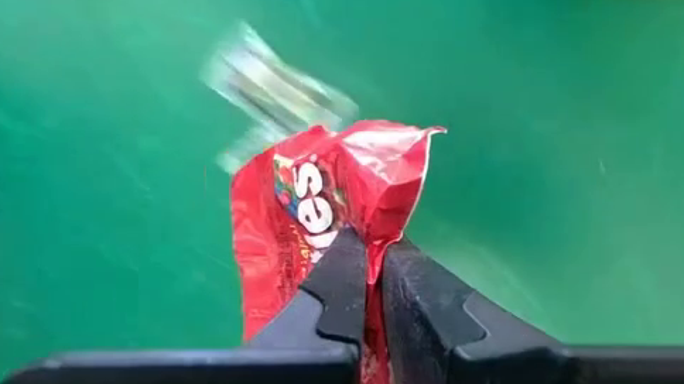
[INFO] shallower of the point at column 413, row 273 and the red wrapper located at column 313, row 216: point at column 413, row 273
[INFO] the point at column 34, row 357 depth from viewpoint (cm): 28.7
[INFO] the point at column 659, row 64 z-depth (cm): 18.6
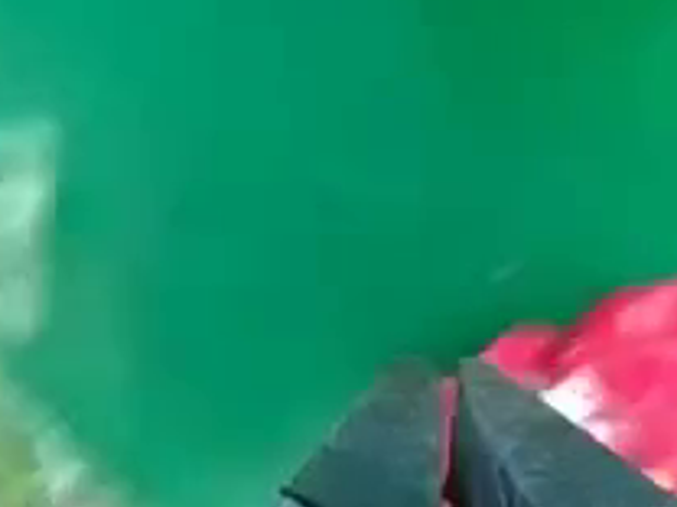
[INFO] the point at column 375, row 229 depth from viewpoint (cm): 20.2
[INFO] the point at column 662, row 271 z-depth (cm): 19.7
